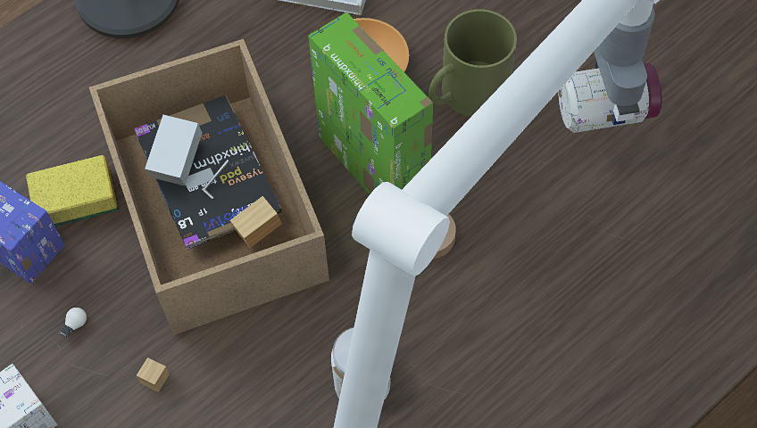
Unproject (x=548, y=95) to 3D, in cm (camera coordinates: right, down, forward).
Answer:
(14.9, -10.3, 107.7)

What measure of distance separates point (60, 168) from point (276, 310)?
1.095ft

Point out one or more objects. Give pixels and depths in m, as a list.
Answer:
- book (209, 158): 1.528 m
- mug (475, 47): 1.640 m

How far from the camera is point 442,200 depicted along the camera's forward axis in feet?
3.183

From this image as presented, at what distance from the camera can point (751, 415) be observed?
2388 millimetres

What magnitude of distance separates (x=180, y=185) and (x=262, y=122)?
0.145 m

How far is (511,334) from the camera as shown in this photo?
4.849ft

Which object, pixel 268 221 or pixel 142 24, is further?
pixel 142 24

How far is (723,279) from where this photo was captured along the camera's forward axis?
4.949 feet

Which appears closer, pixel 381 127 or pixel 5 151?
pixel 381 127

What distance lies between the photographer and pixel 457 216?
155.7 cm

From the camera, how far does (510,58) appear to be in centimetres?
154.4

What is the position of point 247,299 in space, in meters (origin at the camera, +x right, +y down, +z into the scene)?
(-0.157, 0.102, 1.477)

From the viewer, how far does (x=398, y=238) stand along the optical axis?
3.074 ft

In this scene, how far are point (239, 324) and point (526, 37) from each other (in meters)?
0.564

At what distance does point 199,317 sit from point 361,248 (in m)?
0.220

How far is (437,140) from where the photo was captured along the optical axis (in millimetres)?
1612
